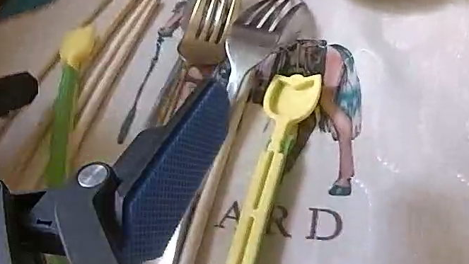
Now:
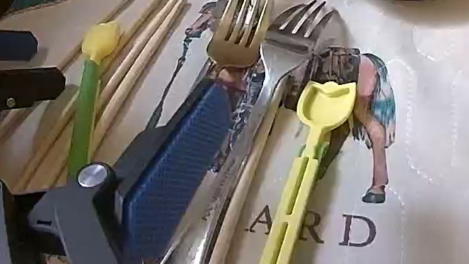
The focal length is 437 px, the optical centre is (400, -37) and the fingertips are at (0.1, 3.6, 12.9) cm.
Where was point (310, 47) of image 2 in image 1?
[276, 41]
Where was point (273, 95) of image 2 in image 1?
[240, 90]
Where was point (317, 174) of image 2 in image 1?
[283, 168]
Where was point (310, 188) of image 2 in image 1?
[276, 182]
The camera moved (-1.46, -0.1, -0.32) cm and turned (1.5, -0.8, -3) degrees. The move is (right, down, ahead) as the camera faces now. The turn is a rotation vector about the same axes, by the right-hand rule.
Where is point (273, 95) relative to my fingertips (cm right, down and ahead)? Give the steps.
Same point in image 1: (240, 90)
Lens distortion: too large to triangulate
Depth by eye ~ 17.3 cm
Right of the camera ~ -5.4 cm
Down from the camera ~ 5.6 cm
From the fingertips = (right, down, depth) - fingertips = (-5.4, 5.6, 17.3) - (0.1, 3.6, 12.9) = (-5.5, 2.0, 4.4) cm
Would the fingertips close on that exact spot? no
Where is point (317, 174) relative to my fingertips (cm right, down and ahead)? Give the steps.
Same point in image 1: (283, 168)
Lens distortion: too large to triangulate
Depth by eye ~ 15.3 cm
Right of the camera ~ -3.2 cm
Down from the camera ~ 8.2 cm
From the fingertips = (right, down, depth) - fingertips = (-3.2, 8.2, 15.3) - (0.1, 3.6, 12.9) = (-3.3, 4.6, 2.4) cm
Would the fingertips close on that exact spot? no
